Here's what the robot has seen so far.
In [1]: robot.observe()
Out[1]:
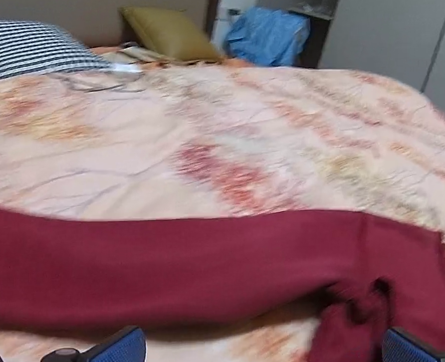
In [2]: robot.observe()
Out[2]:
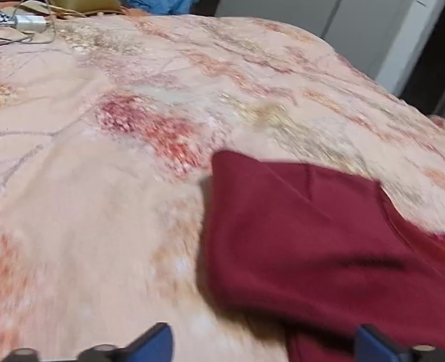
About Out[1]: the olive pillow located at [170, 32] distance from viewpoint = 1507 millimeters
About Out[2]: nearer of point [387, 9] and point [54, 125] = Point [54, 125]
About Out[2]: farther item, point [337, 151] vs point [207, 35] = Point [207, 35]
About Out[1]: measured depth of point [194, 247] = 290 millimeters
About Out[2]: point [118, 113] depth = 425 millimeters
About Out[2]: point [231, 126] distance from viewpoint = 480 millimeters
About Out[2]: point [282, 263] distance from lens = 229 millimeters
